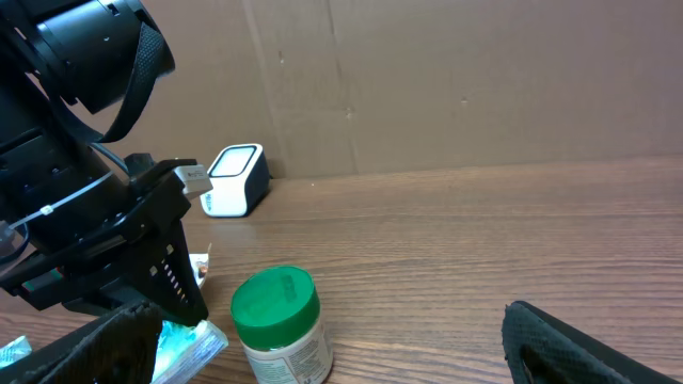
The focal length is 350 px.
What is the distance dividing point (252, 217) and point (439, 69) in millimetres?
384

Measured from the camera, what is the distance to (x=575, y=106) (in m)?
0.521

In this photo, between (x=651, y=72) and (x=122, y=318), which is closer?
(x=122, y=318)

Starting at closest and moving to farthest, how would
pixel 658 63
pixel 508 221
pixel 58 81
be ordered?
pixel 58 81 < pixel 508 221 < pixel 658 63

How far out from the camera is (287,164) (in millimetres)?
695

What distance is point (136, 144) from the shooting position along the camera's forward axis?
2.535 ft

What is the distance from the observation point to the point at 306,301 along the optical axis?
0.251 m

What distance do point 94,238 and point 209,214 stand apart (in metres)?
0.410

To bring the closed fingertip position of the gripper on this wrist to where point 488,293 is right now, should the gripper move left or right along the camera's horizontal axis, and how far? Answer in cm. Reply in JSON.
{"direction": "right", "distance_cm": 14.7}

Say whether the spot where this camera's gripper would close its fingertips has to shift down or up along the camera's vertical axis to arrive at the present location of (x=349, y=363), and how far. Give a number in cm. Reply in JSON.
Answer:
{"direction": "down", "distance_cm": 11.3}

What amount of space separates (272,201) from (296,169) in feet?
0.336

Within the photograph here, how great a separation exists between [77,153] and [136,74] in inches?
2.23

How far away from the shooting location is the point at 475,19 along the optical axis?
0.502m

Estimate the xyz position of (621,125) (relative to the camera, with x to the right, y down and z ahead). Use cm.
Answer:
(42.7, -9.8, 51.7)

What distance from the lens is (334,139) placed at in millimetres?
644

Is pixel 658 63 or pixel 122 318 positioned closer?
pixel 122 318

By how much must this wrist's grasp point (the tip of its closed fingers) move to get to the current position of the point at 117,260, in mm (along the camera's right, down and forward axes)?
(-128, 6, 104)

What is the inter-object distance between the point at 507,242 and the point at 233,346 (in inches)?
12.58

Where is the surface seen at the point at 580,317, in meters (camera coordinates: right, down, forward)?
(0.208, 0.109, 0.295)

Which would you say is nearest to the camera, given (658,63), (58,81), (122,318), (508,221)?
(122,318)

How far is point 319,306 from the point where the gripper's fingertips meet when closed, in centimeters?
18.3

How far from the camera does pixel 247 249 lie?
48.8cm

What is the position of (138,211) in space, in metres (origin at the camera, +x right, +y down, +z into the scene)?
(-0.118, 0.012, 0.202)

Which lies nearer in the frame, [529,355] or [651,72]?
[529,355]

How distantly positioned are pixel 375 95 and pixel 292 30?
17.4 centimetres

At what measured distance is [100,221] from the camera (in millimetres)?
198

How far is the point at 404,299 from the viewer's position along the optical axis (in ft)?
1.152
